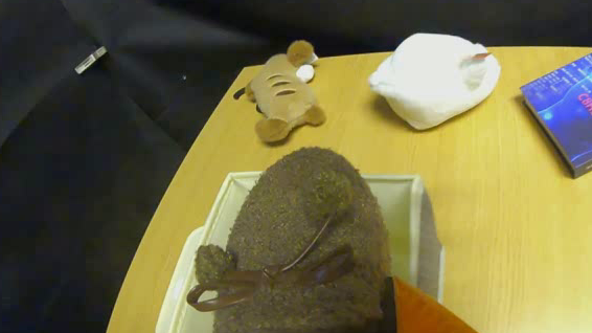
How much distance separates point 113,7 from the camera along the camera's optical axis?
761 mm

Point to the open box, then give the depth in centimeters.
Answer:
[423, 214], 24.7 centimeters

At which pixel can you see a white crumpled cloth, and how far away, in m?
[435, 79], 0.408 m

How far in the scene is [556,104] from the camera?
0.36 metres

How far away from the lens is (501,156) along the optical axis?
40.4cm

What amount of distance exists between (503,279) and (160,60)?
99.5cm

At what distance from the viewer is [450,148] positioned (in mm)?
451

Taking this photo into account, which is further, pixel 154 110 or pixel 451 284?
pixel 154 110

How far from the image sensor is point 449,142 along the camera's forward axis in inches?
17.97

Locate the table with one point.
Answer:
(538, 223)

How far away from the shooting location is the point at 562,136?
1.109 feet

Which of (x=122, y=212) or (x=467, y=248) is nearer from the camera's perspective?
(x=467, y=248)

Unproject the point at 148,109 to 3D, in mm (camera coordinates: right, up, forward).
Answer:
(-463, 185, 976)

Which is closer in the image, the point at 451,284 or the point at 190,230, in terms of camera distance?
the point at 451,284

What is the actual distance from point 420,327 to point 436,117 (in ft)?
1.32

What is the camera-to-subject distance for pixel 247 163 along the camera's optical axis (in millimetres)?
605

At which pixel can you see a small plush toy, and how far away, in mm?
[282,92], 584 mm

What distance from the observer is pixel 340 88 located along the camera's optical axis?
0.63 metres

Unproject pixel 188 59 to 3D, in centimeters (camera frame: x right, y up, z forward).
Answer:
(-32.2, 33.8, 91.3)

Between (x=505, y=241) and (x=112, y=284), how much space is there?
98.6 cm

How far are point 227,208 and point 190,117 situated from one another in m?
0.78
